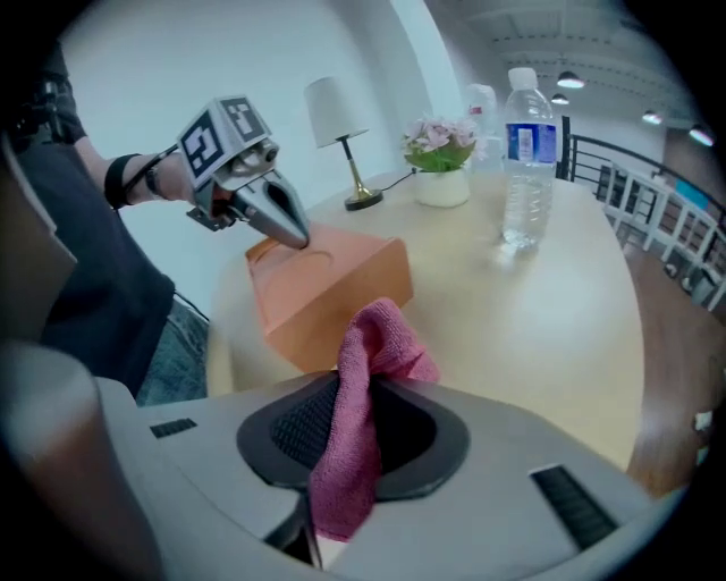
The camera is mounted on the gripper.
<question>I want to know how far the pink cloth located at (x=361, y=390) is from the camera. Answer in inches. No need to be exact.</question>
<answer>Close to 4 inches.</answer>
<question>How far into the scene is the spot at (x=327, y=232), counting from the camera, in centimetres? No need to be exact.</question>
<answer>Roughly 23 centimetres from the viewpoint.</answer>
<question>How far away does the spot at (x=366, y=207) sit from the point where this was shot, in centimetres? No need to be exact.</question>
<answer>Estimated at 49 centimetres.</answer>
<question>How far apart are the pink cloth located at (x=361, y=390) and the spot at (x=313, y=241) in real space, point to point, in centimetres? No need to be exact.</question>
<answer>Best guess: 19 centimetres.</answer>
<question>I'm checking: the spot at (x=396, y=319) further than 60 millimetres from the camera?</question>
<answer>Yep.</answer>
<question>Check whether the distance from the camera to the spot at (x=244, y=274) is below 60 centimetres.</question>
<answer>Yep.</answer>
